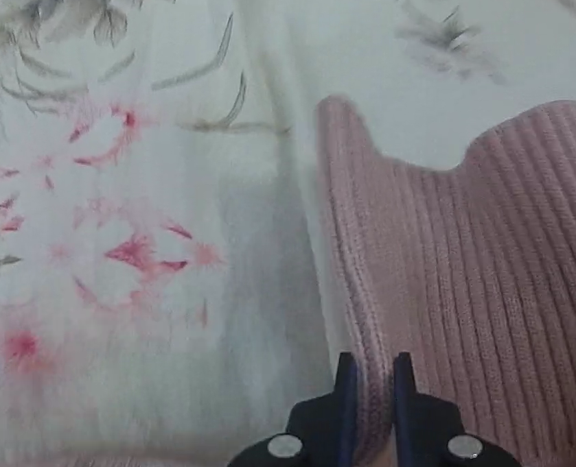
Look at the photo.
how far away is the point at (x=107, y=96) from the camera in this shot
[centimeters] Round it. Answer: 21 cm
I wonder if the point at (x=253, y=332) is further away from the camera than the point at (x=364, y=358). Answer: yep
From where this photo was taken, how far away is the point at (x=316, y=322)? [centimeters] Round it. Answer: 17 cm
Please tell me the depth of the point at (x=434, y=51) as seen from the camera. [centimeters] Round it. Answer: 28 cm
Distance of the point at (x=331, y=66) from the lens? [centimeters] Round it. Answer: 26 cm
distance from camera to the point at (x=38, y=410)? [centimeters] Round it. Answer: 14 cm
